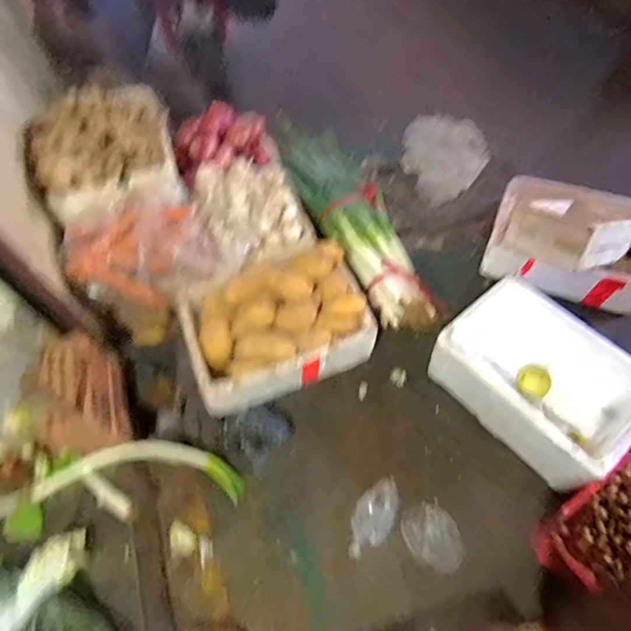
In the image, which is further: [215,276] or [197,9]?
[197,9]

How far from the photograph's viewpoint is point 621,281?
1188 millimetres

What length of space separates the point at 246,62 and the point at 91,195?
134.2cm

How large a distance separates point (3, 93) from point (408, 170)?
4.279 feet

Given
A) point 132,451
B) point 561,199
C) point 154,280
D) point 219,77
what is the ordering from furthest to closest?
1. point 219,77
2. point 561,199
3. point 154,280
4. point 132,451

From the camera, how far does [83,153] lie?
108.2 centimetres

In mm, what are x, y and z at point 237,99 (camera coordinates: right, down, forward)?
(-390, -1084, 2166)

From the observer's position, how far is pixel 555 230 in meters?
1.155

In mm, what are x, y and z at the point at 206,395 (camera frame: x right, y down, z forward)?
(-257, 188, 1021)

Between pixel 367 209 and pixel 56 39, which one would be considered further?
pixel 56 39

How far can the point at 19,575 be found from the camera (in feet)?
2.698

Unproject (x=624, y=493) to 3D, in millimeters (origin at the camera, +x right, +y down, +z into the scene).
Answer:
(645, 371, 898)

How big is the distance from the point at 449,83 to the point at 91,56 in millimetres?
1588

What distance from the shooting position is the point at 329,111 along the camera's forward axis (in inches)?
89.33

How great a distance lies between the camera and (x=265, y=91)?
216.5 cm

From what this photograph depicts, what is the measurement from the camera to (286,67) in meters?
2.126

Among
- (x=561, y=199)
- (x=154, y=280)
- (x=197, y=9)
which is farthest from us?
(x=197, y=9)

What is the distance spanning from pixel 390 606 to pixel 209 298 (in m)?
0.819

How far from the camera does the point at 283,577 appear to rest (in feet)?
3.336

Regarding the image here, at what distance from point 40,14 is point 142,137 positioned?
1.238 m

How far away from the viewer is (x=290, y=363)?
100.3 centimetres

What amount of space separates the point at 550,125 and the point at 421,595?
168.8 cm
